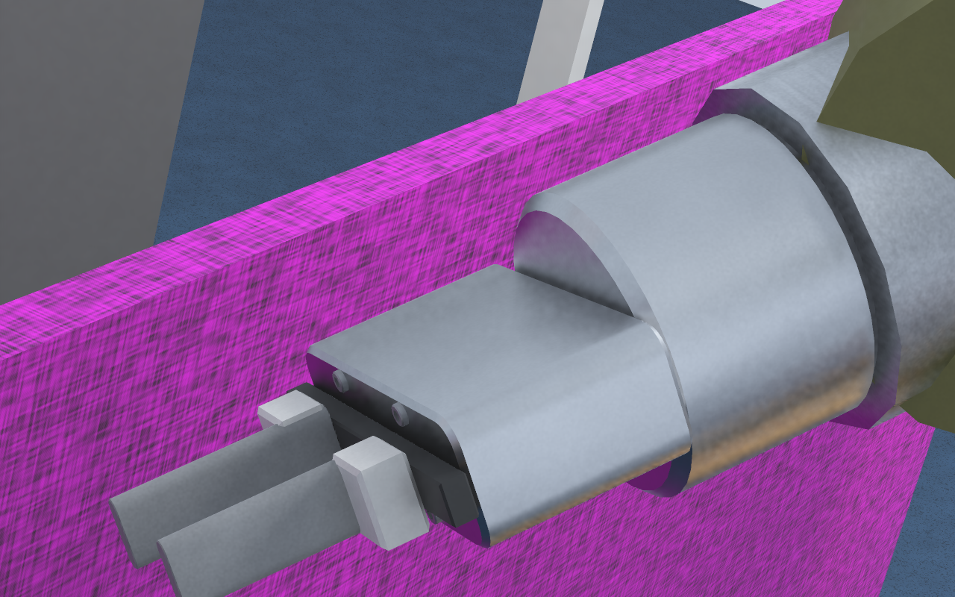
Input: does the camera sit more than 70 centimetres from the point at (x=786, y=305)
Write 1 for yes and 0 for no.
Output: 0
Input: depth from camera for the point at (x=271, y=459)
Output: 56.9 centimetres
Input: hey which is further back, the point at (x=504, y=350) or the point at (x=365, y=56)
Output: The point at (x=365, y=56)
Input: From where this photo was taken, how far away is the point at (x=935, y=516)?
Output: 349.4 centimetres
